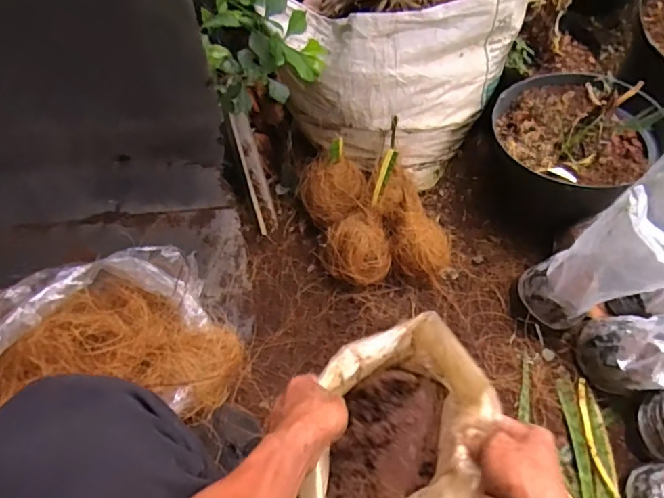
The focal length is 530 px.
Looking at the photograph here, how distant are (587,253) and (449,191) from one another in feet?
0.966

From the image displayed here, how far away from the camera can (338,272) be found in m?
0.745

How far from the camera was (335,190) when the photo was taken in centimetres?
75.9

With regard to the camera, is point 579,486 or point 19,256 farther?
point 19,256

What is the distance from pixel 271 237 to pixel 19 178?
347 millimetres

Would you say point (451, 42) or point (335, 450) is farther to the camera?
point (451, 42)

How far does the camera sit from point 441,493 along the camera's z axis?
0.459 metres

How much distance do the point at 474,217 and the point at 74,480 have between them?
2.253 ft

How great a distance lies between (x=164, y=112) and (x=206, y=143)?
6.6 centimetres

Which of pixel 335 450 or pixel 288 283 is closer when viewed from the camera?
pixel 335 450

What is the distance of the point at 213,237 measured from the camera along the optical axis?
2.548ft

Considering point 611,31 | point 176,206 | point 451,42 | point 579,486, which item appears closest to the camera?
point 579,486

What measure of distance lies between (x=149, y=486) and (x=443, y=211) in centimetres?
63.6

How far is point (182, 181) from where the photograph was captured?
30.98 inches

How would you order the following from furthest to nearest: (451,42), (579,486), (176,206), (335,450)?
(176,206) → (451,42) → (579,486) → (335,450)

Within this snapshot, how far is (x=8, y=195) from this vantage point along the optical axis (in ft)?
2.425

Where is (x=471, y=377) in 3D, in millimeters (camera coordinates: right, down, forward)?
(136, 125, 510)

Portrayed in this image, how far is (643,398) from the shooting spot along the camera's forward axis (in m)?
0.659

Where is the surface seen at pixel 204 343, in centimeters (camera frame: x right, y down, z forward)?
(-13.3, 9.9, 56.5)

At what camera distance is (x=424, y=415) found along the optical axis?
1.808 ft

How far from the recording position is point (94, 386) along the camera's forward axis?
326 millimetres

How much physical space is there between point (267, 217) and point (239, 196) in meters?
0.053

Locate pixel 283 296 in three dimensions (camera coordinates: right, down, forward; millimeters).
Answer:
(-70, 69, 774)
